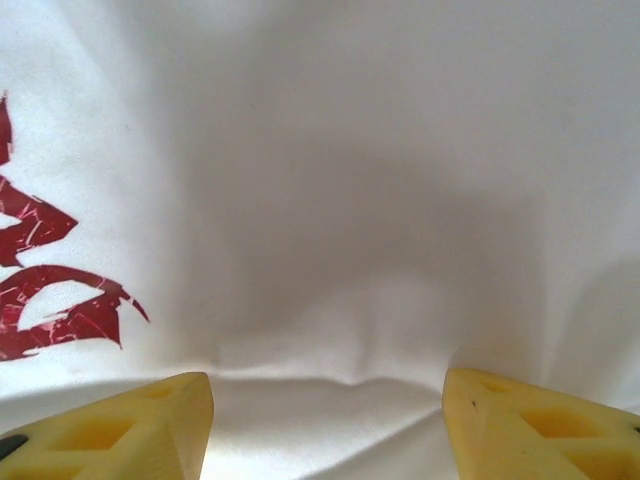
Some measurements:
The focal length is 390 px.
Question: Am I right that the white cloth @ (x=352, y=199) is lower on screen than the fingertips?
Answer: No.

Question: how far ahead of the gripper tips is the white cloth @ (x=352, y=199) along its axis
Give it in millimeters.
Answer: It's 18 mm.

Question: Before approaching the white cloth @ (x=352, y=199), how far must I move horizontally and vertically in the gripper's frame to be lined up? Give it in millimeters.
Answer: You'd move 6 mm to the right and 41 mm up.

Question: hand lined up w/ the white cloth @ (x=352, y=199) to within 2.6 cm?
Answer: No.

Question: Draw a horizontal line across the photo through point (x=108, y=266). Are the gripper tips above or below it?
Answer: The gripper tips appear below point (x=108, y=266) in the photo.

